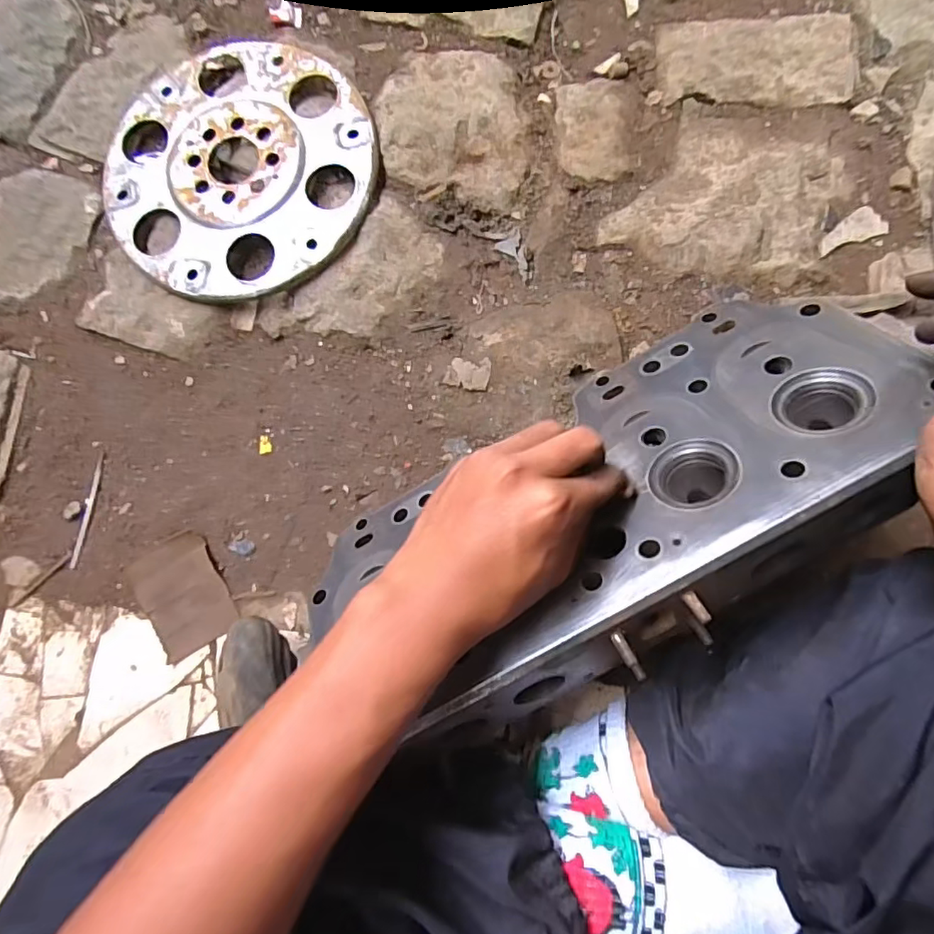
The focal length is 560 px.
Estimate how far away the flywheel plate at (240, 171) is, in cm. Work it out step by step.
Edge pixels: (102, 171), (379, 171)
Actual size ≈ 26.4 cm
Size in the image = 379 - 102 = 277 px
Distance = focal length × actual size / size in the image = 560 × 26.4 / 277 = 53.4 cm
